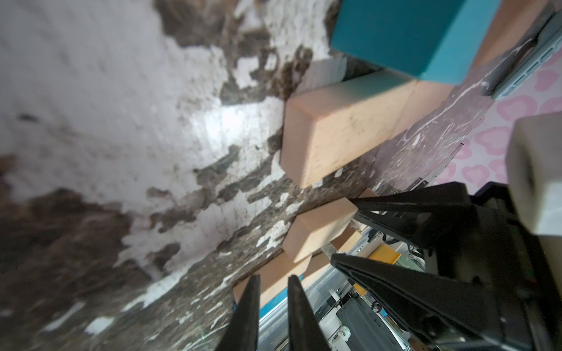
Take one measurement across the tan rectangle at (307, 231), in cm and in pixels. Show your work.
True size ≈ 6.1 cm
Edges: (283, 248), (351, 203)
Size in the image = √((351 − 283)² + (248 − 203)²) = 82 px
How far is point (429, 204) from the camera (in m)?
0.13
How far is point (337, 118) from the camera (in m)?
0.06
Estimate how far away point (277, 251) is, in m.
0.14
